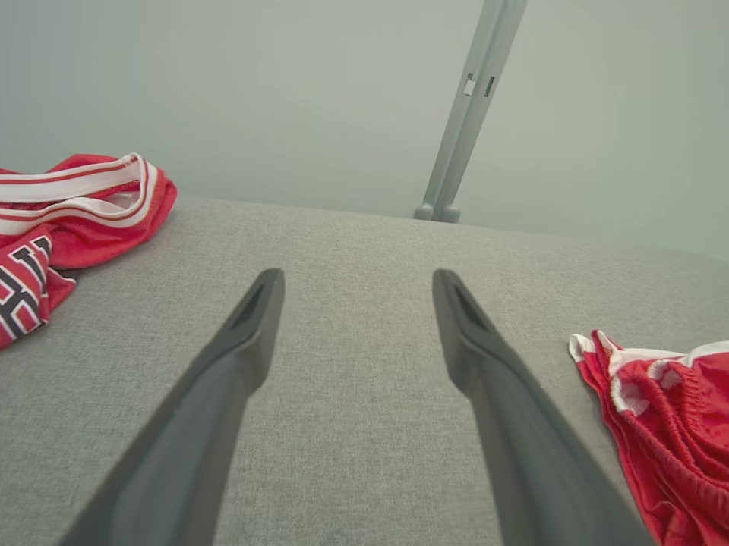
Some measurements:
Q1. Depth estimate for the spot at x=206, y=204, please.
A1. 37.9cm

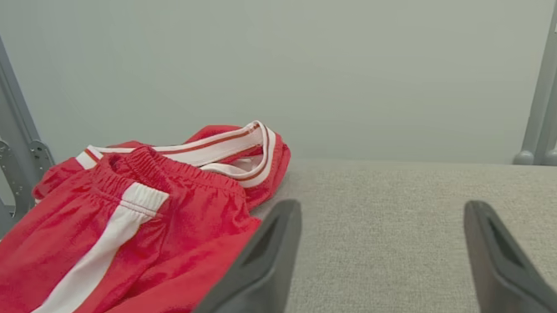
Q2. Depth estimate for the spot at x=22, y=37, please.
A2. 78.8cm

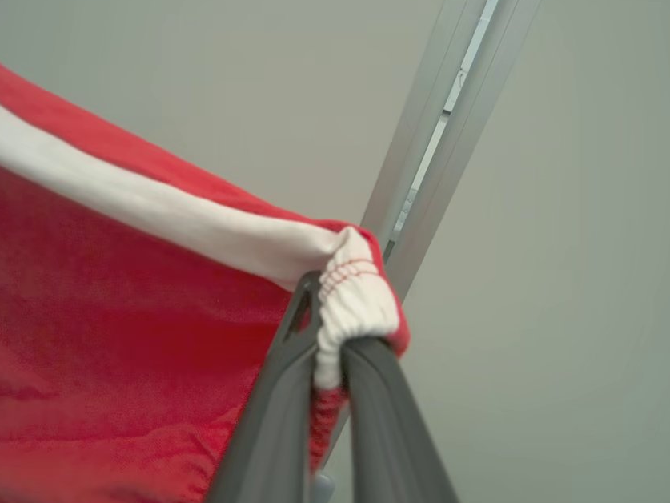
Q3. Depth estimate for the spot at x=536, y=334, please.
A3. 39.5cm

